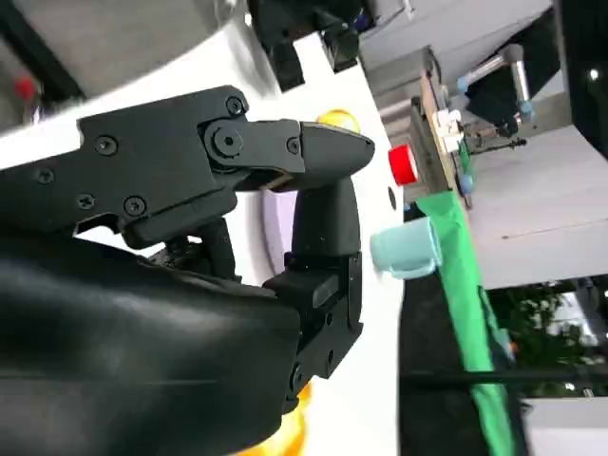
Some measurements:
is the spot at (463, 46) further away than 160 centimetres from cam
Yes
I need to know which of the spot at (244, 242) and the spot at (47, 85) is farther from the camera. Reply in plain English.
Of the spot at (244, 242) and the spot at (47, 85), the more remote from the camera is the spot at (47, 85).
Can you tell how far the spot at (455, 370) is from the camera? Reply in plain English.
The distance between the lens and the spot at (455, 370) is 80.3 centimetres.
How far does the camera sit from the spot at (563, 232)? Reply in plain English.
In this image, the depth of the spot at (563, 232) is roughly 246.1 centimetres.
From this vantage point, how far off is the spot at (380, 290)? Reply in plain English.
From the lens, the spot at (380, 290) is about 59.8 centimetres away.
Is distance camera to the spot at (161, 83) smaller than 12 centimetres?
No
